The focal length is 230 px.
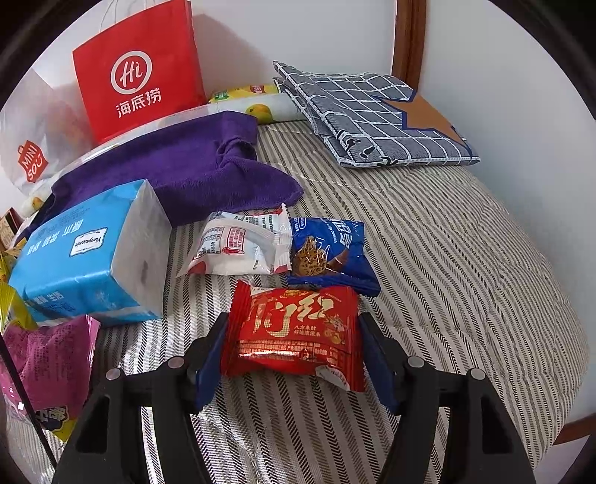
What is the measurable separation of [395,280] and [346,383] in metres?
0.078

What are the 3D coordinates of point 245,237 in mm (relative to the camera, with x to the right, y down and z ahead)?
(-29, -13, 132)

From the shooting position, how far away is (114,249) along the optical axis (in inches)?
3.33

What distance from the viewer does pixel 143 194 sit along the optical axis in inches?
4.70

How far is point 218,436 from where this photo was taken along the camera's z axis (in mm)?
82

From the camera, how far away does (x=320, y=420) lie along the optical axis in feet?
0.288

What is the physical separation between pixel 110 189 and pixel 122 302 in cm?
8.3

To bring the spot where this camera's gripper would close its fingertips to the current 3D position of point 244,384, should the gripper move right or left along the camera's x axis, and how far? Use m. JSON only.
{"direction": "left", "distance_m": 0.025}

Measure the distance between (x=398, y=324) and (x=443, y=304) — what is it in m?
0.038

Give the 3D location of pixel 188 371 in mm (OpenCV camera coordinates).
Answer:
(-37, 39, 67)

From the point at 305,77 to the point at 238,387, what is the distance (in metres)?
0.373

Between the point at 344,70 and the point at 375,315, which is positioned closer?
the point at 375,315

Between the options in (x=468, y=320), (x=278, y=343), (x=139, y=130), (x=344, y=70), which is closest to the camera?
(x=278, y=343)

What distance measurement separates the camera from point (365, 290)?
12.4 cm

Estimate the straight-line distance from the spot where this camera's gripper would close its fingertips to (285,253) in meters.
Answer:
0.041

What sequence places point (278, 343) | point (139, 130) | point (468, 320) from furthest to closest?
1. point (139, 130)
2. point (468, 320)
3. point (278, 343)

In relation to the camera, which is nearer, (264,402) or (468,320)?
(264,402)

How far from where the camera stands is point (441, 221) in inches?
6.88

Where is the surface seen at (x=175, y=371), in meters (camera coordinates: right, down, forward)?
(-0.042, 0.039, 0.066)

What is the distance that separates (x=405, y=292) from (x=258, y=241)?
3.77 inches

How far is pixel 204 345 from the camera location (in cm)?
8.3

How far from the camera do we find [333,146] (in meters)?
0.237

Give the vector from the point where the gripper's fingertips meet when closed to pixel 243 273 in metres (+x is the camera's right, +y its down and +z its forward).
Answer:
(-0.031, -0.028, 0.002)

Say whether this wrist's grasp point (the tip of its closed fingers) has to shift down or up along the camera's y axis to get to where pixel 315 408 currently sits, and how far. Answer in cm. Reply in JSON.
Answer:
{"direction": "down", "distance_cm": 3.4}

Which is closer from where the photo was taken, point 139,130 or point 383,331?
point 383,331

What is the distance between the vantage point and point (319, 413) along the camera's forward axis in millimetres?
90

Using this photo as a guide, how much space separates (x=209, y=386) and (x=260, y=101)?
1.218 feet
